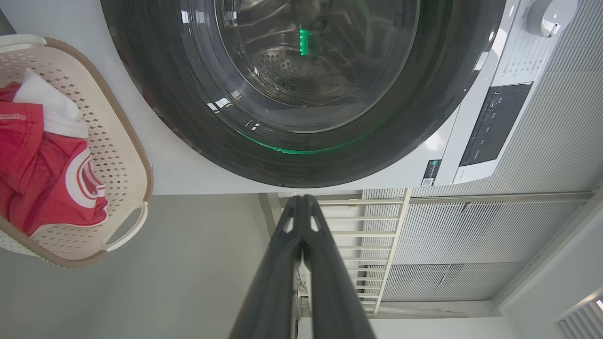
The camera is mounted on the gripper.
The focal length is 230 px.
What is the depth value of the door at (x=302, y=94) (inches)? Return JSON. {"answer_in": 16.7}
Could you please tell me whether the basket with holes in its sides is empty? No, the basket has red and white fabric items in it.
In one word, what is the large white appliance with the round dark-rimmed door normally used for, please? Washing
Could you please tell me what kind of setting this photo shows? It shows an indoor laundry area.
What distance is the spot at pixel (x=188, y=149) from the camera at (inches)? Return JSON. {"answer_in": 17.2}
